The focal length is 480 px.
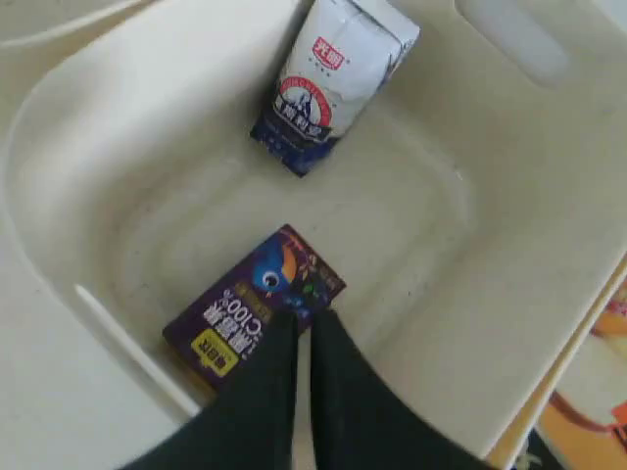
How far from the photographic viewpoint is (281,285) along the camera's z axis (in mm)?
260

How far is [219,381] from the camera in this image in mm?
235

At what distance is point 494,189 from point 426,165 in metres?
0.048

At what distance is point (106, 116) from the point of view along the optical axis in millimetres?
195

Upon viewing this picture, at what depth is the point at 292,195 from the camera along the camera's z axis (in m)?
0.306

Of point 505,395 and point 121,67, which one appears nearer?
point 505,395

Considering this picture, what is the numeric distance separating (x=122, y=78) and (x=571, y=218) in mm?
200

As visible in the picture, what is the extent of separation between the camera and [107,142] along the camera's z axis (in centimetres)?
20.9

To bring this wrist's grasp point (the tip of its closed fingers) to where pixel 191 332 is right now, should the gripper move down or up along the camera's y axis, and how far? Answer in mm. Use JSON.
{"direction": "down", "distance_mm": 27}

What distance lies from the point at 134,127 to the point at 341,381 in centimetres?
17.1

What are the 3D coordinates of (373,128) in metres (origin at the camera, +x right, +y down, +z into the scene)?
(0.043, -0.060, 0.337)

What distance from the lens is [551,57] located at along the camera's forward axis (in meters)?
0.260

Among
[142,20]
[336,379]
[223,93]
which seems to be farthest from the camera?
[223,93]

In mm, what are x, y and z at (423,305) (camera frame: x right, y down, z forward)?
(67, 55, 291)

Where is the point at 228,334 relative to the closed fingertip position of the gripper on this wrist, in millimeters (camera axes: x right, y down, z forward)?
(-42, 29, 124)

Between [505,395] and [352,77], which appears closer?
[505,395]

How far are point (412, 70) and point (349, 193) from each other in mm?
90

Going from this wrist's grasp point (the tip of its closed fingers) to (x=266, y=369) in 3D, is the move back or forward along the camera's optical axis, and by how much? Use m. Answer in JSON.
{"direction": "back", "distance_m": 0.034}

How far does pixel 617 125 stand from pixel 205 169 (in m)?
0.219

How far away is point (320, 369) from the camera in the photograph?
90mm

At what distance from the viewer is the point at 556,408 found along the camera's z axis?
0.220m

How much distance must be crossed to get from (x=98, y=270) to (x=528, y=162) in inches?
9.66

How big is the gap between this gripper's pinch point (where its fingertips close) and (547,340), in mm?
94

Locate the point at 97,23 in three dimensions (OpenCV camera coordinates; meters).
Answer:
(-0.071, -0.063, 0.161)

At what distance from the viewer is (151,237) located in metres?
0.277

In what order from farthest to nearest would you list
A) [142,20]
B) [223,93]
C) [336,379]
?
[223,93] → [142,20] → [336,379]

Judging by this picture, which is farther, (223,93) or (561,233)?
(223,93)
